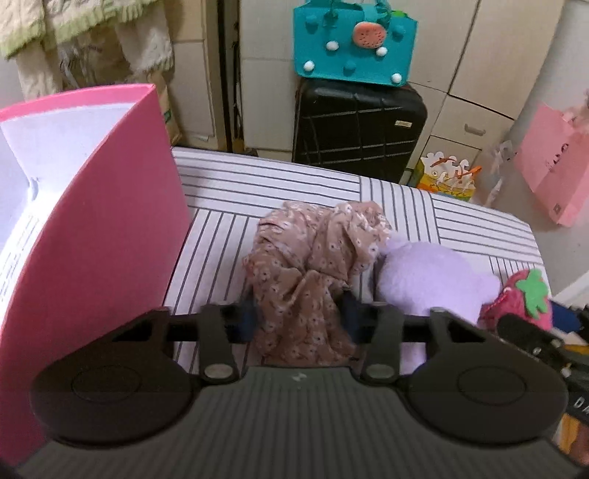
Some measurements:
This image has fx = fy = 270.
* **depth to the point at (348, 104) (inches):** 24.8
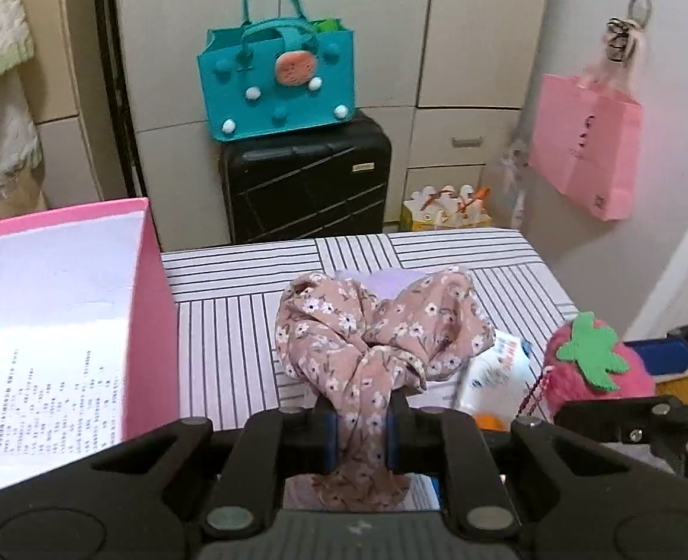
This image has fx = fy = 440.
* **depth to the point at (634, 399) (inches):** 5.5
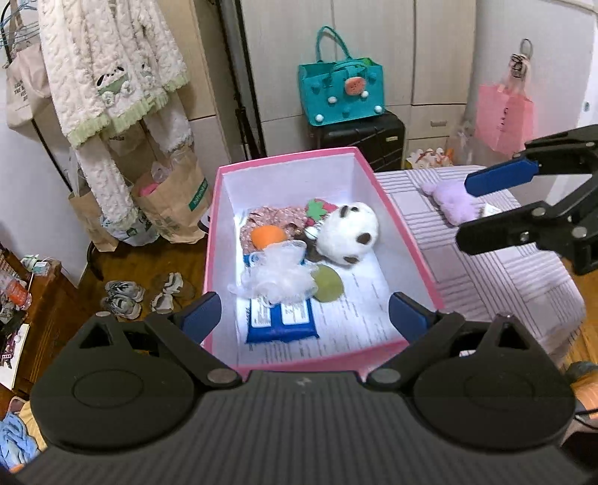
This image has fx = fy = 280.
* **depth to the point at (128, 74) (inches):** 24.3
